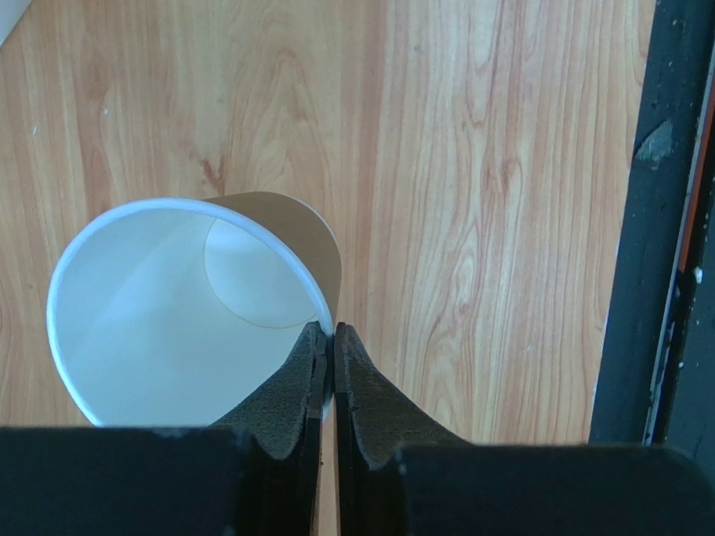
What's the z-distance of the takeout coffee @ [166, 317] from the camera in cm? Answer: 18.8cm
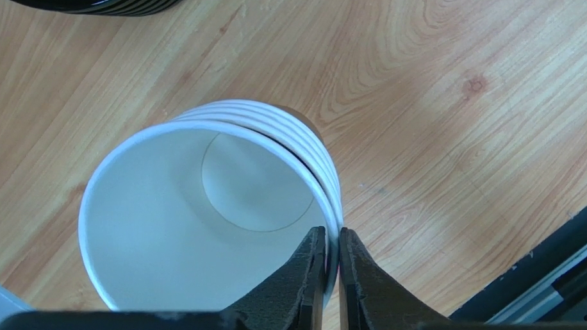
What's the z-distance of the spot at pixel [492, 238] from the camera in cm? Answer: 27.6cm
